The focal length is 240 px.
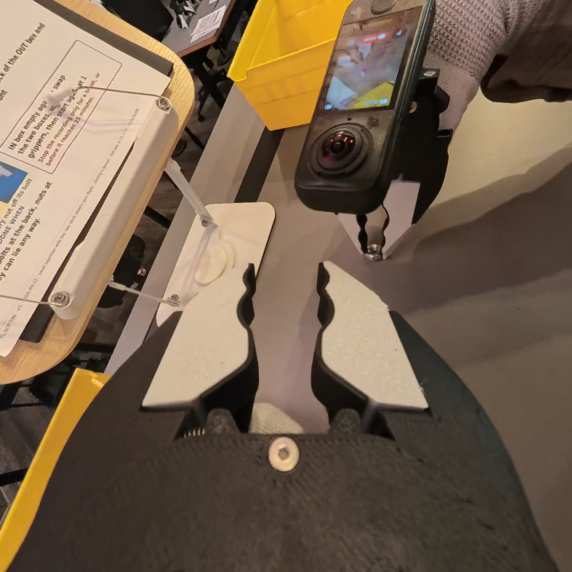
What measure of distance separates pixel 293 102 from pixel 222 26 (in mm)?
2074

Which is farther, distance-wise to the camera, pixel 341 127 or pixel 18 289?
pixel 18 289

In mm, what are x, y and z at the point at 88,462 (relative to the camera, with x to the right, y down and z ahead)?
(-41, 37, 51)

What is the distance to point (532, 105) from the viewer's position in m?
0.26

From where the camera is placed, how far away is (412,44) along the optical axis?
4.12 inches

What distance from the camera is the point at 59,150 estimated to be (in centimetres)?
20.6

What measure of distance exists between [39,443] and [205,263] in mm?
3093

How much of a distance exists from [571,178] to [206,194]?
469mm

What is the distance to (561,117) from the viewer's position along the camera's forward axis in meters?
0.24

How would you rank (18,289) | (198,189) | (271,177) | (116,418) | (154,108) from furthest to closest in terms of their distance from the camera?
(198,189) > (271,177) > (154,108) > (18,289) > (116,418)

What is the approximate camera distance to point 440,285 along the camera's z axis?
23.9 cm

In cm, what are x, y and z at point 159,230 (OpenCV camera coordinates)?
(-127.3, -57.0, 245.1)

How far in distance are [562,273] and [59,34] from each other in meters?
0.48

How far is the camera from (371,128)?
0.346ft

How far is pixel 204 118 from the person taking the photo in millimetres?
2793

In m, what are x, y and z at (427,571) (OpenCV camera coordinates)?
(0.021, 0.043, 0.036)

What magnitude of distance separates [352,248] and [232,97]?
468 millimetres

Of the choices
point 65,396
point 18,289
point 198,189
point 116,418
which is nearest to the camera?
point 116,418

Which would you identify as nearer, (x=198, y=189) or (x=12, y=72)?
(x=12, y=72)

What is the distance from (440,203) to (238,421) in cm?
32.7

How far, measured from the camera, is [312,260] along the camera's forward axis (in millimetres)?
308

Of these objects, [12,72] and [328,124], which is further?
[12,72]

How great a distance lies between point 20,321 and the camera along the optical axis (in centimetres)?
18.6
